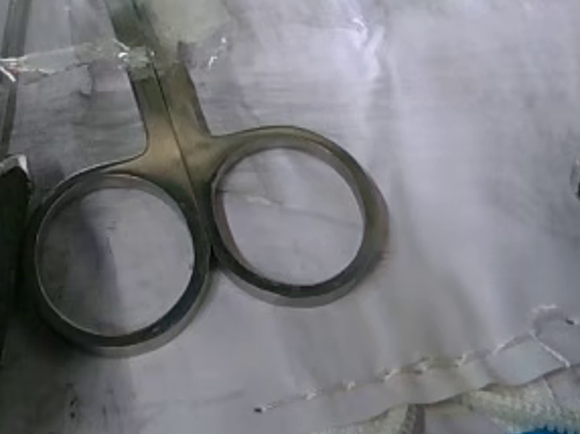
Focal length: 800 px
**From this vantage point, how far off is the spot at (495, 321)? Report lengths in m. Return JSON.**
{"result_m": 0.095}

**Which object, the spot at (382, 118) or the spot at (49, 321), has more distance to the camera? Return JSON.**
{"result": "spot at (382, 118)"}

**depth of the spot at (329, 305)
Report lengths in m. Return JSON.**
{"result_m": 0.095}

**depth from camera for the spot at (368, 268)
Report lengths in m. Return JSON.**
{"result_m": 0.098}

